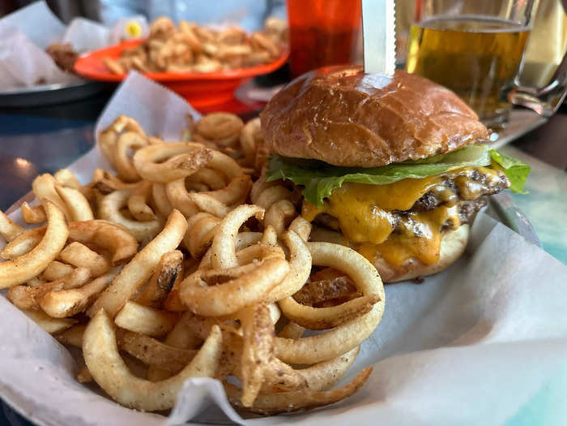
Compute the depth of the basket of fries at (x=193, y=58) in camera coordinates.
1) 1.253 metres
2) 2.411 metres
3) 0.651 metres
3

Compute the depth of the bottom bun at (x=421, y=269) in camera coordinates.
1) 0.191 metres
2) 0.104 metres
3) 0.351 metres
3

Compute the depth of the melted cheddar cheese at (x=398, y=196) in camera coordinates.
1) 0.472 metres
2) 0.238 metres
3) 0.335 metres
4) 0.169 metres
3

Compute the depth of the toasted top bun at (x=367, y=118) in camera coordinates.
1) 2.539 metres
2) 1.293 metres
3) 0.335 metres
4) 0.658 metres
3

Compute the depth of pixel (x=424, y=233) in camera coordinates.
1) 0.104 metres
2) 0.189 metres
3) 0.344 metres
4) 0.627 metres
3

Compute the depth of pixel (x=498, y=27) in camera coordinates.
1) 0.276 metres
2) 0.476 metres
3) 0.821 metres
2

